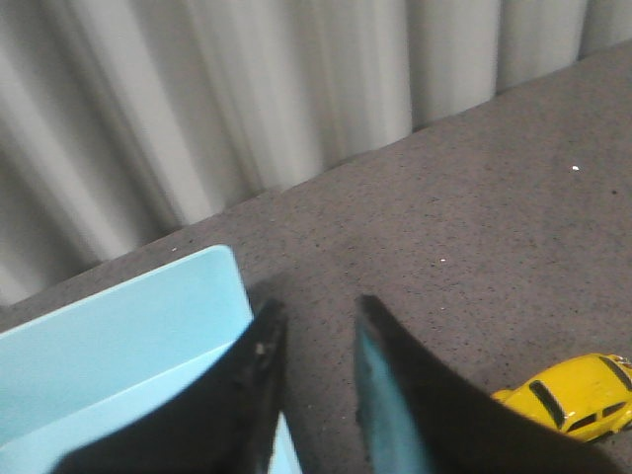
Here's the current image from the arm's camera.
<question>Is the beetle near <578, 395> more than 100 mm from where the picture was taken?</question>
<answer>yes</answer>
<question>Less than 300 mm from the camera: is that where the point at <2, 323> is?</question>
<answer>no</answer>
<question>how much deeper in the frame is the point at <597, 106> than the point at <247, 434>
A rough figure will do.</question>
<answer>509 mm</answer>
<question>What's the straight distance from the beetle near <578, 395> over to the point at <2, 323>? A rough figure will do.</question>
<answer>506 mm</answer>
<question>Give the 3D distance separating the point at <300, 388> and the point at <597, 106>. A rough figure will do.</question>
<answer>483 mm</answer>
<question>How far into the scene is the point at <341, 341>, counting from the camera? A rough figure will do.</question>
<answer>405 mm</answer>
